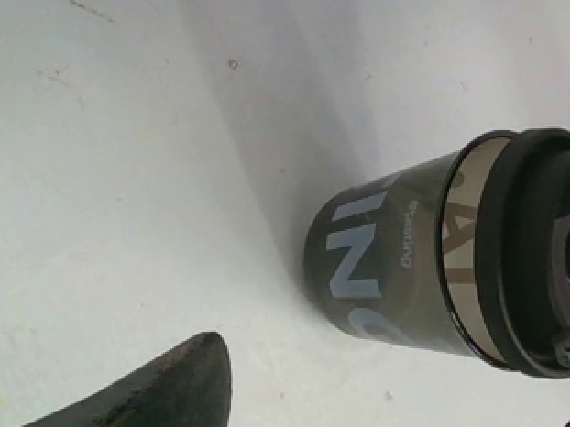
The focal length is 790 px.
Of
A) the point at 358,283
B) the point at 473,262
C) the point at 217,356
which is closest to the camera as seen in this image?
the point at 217,356

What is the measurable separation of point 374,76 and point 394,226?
0.121 metres

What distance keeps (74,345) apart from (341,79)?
165 millimetres

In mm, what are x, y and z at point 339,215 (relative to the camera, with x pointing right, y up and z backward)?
(23, -1, -315)

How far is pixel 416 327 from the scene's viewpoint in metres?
0.277

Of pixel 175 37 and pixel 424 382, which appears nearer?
pixel 175 37

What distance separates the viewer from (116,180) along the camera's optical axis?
0.294 meters

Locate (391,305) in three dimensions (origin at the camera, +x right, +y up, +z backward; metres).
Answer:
(0.039, -0.033, -0.284)

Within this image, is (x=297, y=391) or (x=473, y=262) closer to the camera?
(x=473, y=262)

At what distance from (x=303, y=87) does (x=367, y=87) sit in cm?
3.9

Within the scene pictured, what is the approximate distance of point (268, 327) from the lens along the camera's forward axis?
0.326 m

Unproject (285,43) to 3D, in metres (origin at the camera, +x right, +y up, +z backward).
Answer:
(0.002, 0.072, -0.346)

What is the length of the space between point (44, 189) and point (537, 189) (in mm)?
161

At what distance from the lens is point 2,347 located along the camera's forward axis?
265 millimetres

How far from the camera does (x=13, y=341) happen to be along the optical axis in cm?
26.7

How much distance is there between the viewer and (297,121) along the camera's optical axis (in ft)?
1.133

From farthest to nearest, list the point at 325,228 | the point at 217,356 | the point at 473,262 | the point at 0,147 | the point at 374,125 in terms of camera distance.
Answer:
the point at 374,125, the point at 325,228, the point at 0,147, the point at 473,262, the point at 217,356

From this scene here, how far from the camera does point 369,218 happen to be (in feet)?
0.965

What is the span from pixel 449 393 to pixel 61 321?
19.8 cm

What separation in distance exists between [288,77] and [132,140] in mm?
78

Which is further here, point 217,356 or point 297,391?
point 297,391

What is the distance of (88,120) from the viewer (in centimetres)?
29.0

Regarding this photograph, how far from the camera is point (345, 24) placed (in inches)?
14.49
